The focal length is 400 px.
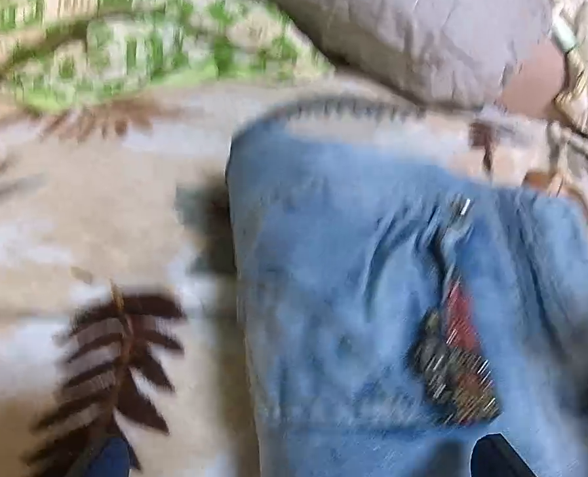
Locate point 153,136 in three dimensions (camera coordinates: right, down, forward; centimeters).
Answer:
(-10.8, -8.3, 29.6)

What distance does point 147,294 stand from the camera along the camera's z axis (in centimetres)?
18.5

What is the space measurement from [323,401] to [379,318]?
3.4 cm

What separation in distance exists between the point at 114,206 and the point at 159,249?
0.049 metres

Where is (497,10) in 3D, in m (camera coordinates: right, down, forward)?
(0.259, -0.319, 0.425)

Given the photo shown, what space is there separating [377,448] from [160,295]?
124mm

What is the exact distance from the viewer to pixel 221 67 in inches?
15.59

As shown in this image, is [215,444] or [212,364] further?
[212,364]

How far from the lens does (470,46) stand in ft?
1.338

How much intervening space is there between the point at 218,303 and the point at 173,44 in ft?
0.989

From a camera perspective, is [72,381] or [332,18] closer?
[72,381]

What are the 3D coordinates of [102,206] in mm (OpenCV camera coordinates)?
(-118, -24, 231)

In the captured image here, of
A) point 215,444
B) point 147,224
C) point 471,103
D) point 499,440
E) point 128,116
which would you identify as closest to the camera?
point 499,440

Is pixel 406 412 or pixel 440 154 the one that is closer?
pixel 406 412

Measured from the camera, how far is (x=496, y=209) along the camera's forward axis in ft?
0.671

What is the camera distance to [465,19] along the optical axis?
40.4 centimetres

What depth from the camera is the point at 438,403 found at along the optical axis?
0.371 feet

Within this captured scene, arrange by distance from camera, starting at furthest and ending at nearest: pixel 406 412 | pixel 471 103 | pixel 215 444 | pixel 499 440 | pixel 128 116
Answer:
pixel 471 103 → pixel 128 116 → pixel 215 444 → pixel 406 412 → pixel 499 440

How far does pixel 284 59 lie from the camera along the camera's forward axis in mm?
424

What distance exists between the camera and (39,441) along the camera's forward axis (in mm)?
124

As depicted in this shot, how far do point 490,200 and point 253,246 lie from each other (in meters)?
0.136

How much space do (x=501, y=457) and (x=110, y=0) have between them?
43.6 cm

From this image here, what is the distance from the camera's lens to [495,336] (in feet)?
0.471
